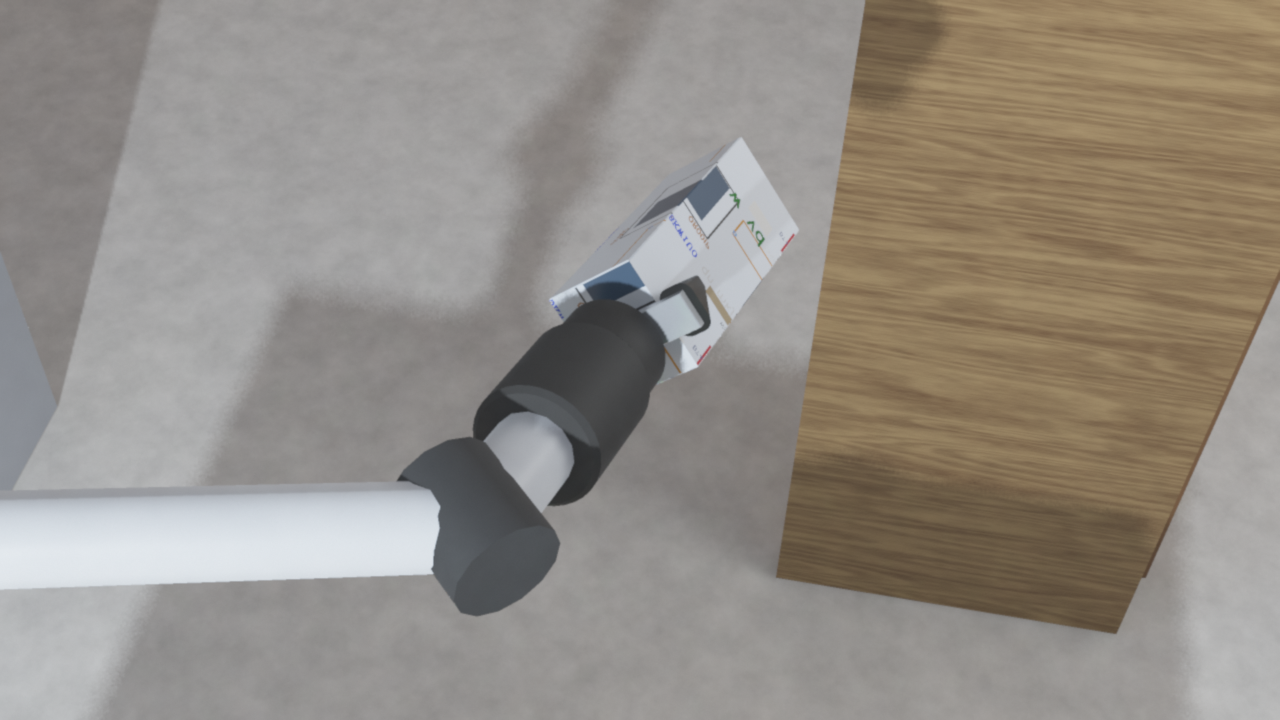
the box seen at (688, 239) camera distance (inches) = 38.1
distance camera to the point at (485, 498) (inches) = 29.3
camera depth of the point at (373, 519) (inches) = 29.1
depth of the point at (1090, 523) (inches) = 83.1
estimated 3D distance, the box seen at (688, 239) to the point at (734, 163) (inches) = 3.7
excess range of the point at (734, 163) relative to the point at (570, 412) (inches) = 9.1
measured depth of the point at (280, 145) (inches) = 114.3
